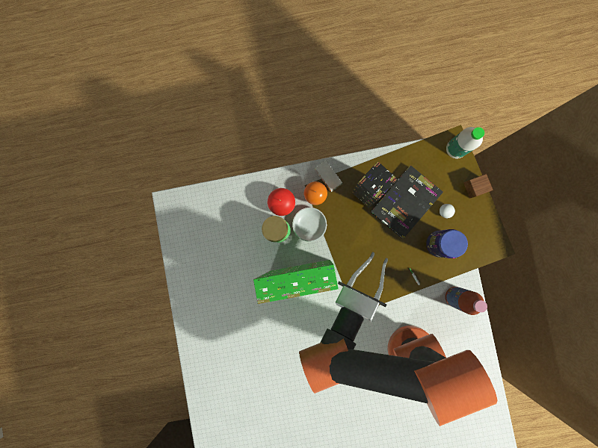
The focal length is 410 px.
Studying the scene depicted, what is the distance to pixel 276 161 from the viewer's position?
2.20 meters

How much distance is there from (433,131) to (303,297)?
1.38 m

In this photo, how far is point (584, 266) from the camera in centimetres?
122.3

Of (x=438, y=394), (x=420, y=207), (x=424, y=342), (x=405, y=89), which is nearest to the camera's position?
(x=438, y=394)

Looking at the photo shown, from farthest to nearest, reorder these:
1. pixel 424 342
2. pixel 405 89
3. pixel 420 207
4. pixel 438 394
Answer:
pixel 405 89, pixel 420 207, pixel 424 342, pixel 438 394

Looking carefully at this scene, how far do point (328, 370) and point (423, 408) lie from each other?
0.45 m

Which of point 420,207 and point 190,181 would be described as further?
point 190,181

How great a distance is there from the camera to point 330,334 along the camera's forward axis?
96.5 cm

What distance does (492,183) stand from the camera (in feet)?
5.63

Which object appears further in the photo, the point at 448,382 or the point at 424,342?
the point at 424,342

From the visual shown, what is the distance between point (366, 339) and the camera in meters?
1.21

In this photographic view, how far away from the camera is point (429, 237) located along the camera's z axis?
1193 millimetres

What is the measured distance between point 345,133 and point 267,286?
4.794 ft

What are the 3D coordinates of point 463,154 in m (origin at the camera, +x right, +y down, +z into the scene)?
(0.472, -0.201, 1.167)

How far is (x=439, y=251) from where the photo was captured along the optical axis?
110.3 centimetres

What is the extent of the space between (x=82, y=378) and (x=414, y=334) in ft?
6.20

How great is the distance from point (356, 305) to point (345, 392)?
0.37 meters

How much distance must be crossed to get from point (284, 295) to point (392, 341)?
438 mm

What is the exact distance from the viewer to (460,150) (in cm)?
114.3

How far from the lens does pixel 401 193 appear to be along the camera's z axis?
1.21 meters

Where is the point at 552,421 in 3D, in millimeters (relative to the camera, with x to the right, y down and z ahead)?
(1291, 1006, 2063)

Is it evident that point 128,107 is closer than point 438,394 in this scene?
No

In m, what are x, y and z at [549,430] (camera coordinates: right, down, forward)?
(1.275, 1.051, 2.061)
